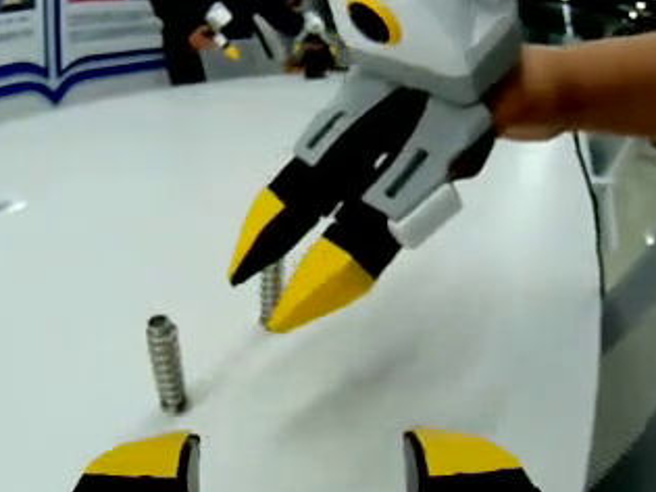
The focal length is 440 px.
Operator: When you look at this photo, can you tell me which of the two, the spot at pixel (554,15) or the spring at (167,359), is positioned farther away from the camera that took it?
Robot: The spot at pixel (554,15) is more distant.
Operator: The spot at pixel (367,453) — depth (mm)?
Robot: The camera is 204 millimetres from the spot at pixel (367,453).
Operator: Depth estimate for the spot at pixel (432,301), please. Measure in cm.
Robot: 32.9 centimetres, roughly.
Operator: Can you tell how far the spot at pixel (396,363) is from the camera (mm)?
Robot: Maybe 266 millimetres.
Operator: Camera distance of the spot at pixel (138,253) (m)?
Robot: That's 0.357 metres.
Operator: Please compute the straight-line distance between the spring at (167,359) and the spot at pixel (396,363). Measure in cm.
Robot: About 13.9 centimetres, straight-line.
